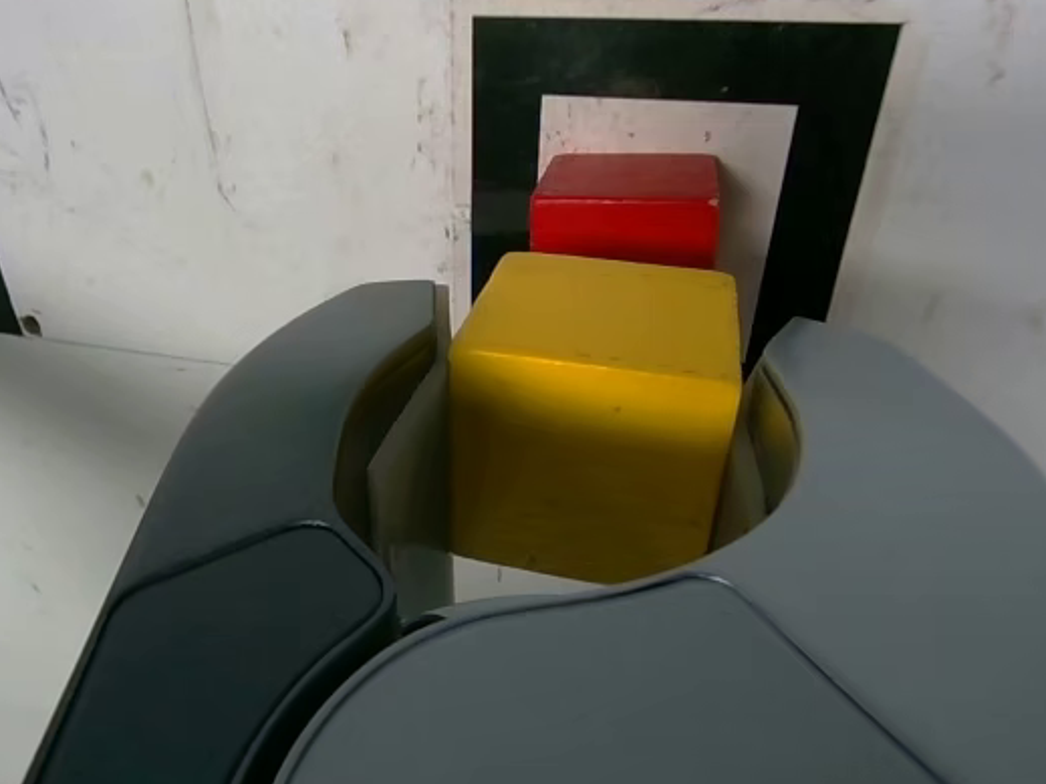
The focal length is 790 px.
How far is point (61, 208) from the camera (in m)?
0.26
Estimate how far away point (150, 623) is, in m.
0.07
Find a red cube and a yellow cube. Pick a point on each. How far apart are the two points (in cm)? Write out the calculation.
Red cube: at (601, 206), depth ≈ 16.6 cm
Yellow cube: at (597, 379), depth ≈ 10.6 cm
Gap in the image plane ≈ 4.0 cm
Depth gap = 16.6 - 10.6 = 6.0 cm
Total distance = √(gap in the image plane² + depth gap²) = √(4.0² + 6.0²) = 7.2 cm
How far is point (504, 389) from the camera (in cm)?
11.1
